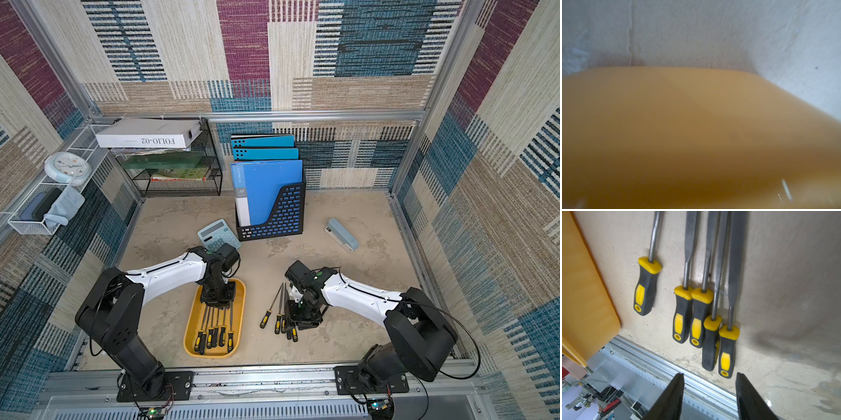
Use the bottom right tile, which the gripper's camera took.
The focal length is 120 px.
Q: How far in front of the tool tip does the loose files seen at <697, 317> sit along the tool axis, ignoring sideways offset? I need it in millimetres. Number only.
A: 24
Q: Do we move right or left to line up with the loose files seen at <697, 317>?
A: left
